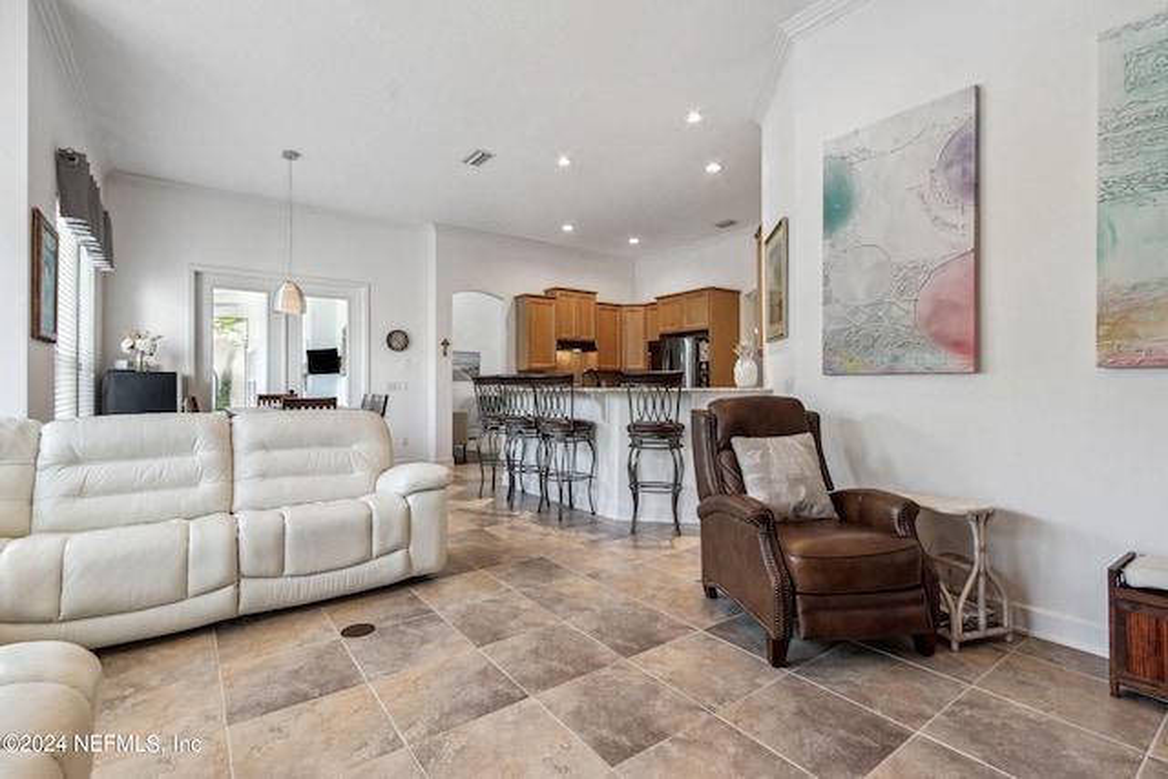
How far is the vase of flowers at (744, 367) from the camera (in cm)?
432.8
